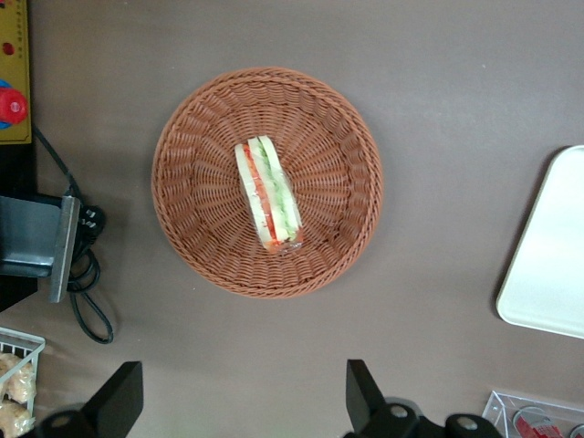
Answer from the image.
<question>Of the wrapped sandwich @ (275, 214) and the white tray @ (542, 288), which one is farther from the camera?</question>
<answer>The white tray is the more distant one.</answer>
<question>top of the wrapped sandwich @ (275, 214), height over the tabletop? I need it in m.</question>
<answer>Its top is 0.126 m up.</answer>
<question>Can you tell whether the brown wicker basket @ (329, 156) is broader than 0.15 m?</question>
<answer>yep</answer>
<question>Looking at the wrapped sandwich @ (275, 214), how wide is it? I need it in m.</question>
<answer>Just about 0.050 m.</answer>
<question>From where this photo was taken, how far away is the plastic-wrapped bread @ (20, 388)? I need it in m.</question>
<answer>It's 0.563 m away.</answer>
